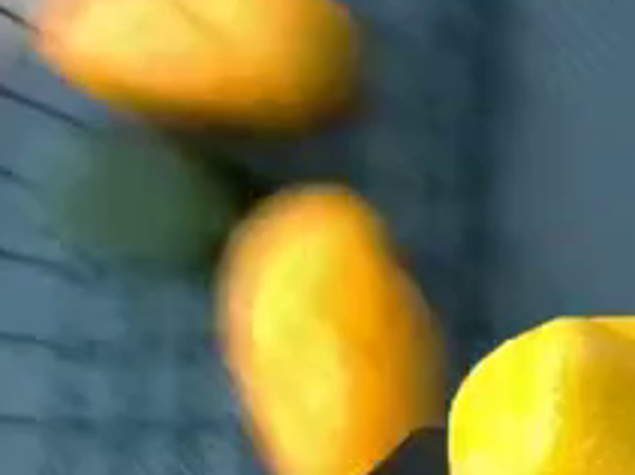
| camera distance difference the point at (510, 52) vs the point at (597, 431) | 25 centimeters |
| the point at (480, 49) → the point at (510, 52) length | 1 centimeter |
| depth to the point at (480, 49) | 34 centimeters |
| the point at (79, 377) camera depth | 37 centimeters |
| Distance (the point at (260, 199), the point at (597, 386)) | 27 centimeters |
